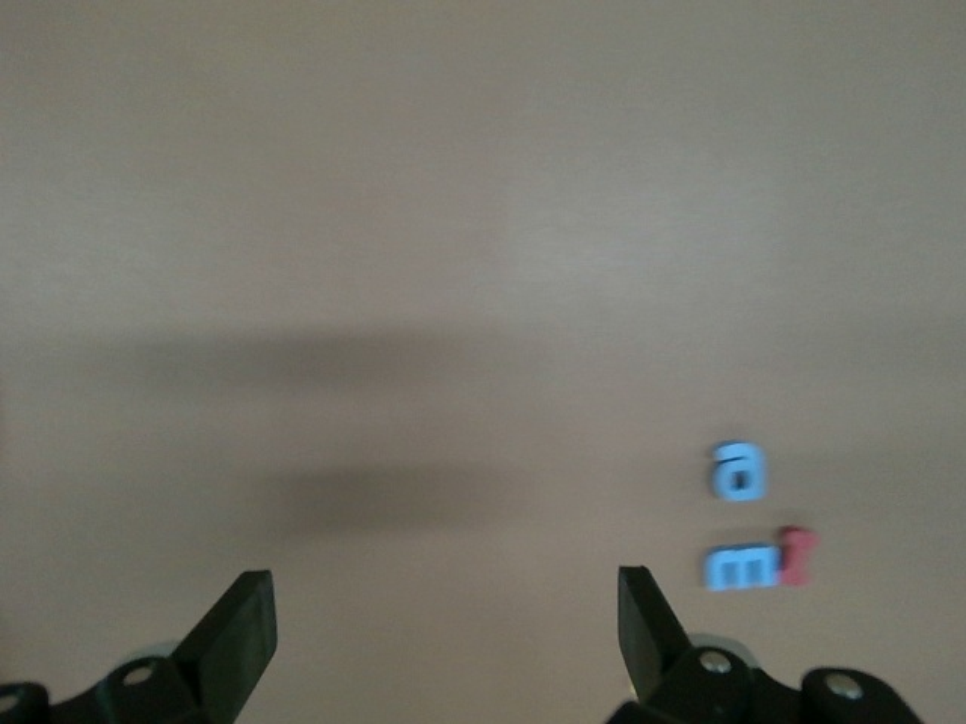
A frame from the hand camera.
Looking at the image, how far left or right of the fingertips is the blue letter at column 740, row 481 in inches? Tell me briefly.
Maybe 6.0 inches to the right.
How far is it, along the gripper's heading, from the fingertips to the blue letter at column 740, row 481 in inches? Tell me briefly.
About 6.0 inches, forward only.
